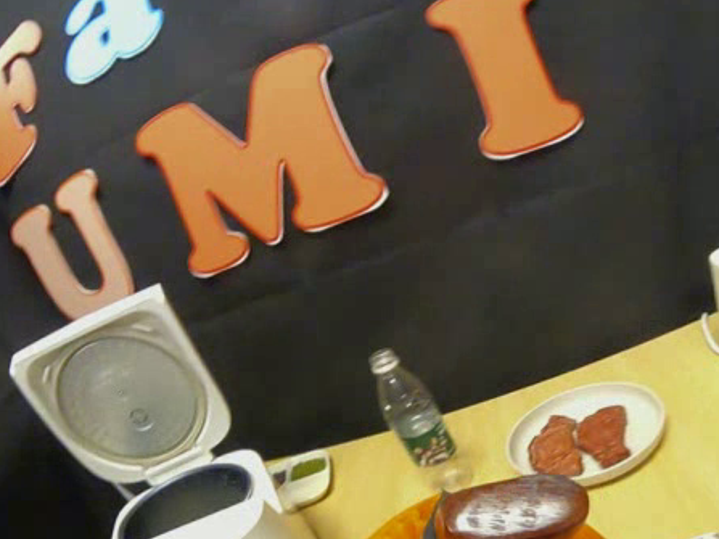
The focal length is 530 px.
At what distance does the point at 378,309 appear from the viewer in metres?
0.811

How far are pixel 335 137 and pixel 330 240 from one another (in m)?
0.176

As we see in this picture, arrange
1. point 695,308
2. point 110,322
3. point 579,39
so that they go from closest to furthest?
point 110,322 < point 579,39 < point 695,308

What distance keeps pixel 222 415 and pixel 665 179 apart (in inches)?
29.55

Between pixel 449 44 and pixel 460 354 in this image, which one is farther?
pixel 460 354

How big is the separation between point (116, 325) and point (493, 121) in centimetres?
59.4

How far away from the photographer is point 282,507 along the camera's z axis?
0.455m

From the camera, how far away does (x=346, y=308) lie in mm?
817

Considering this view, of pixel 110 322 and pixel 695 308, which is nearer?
pixel 110 322

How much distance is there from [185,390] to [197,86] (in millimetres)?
509

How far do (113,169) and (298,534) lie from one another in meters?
0.700

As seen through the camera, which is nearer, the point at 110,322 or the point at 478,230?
the point at 110,322

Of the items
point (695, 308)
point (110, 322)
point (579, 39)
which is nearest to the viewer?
point (110, 322)

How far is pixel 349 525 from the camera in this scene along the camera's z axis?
589 mm

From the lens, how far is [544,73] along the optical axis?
668mm

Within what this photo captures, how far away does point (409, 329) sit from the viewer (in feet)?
2.671

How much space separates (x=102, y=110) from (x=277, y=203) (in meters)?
0.384

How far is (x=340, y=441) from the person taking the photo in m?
0.897

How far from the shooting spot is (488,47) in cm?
66.9

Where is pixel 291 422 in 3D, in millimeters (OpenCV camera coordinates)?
(-133, 311, 897)

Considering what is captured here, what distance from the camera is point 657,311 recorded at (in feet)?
2.458

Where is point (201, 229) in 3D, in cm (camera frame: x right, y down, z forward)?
(-26.0, -7.2, 81.0)

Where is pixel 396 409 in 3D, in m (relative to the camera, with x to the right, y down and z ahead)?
(0.037, 0.181, 0.569)
